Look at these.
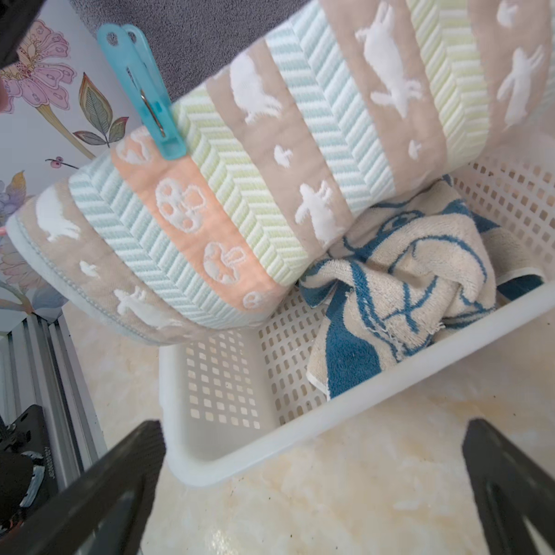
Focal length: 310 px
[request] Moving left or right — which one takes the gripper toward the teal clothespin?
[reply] Left.
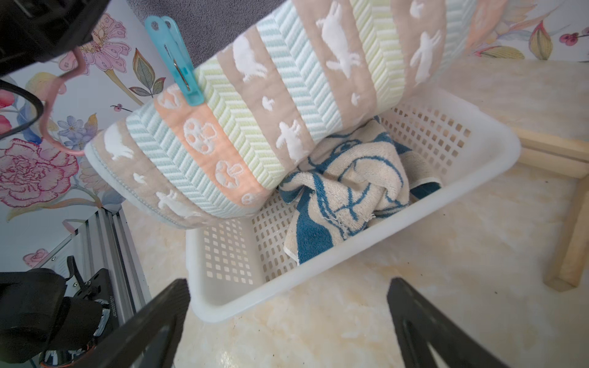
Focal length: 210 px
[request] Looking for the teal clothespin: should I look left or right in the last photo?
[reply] Left.
